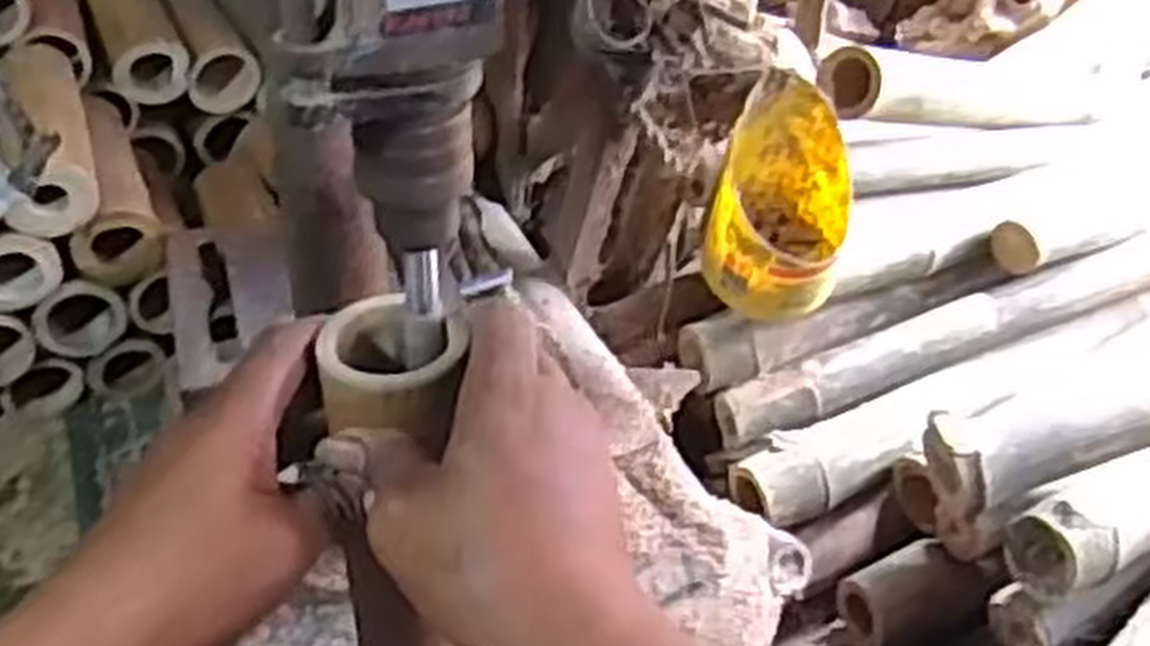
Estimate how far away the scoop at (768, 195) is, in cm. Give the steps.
Edge pixels: (816, 85), (745, 318)
Real size ≈ 16.2 cm
Size in pixels = √((816 − 745)² + (318 − 85)²) = 244 px
Focal length ≈ 1200 px
Depth = focal length × real size / size in pixels = 1200 × 16.2 / 244 = 79.7 cm
